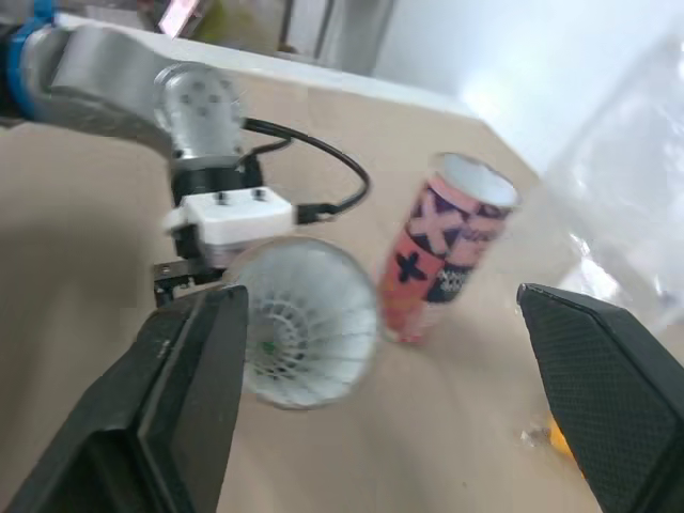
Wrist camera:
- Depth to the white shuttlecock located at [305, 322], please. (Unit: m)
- 0.200 meters
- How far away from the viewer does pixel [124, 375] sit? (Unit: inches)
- 2.4 inches
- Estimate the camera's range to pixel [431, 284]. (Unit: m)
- 0.316 meters
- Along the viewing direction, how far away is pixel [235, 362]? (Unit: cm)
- 8.9 centimeters
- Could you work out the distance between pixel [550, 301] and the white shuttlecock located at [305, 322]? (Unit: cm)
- 12.9 centimeters
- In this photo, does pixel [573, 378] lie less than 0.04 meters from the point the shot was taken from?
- No
